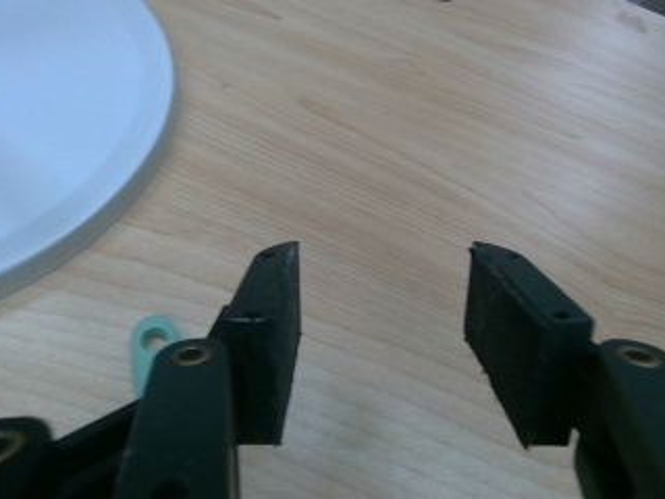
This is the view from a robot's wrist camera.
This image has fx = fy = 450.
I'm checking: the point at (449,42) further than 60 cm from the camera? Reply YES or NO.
NO
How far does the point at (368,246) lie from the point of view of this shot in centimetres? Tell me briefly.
Looks like 18.3 cm.
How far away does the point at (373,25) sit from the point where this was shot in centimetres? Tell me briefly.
Around 25.8 cm.
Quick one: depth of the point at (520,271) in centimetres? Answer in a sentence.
It's roughly 8.6 cm from the lens.
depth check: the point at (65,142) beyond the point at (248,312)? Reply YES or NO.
YES
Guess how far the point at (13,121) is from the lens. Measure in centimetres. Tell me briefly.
Somewhere near 17.2 cm.
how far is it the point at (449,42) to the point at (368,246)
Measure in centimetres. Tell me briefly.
Close to 15.6 cm.
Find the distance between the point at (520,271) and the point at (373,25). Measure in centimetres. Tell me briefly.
~21.8 cm
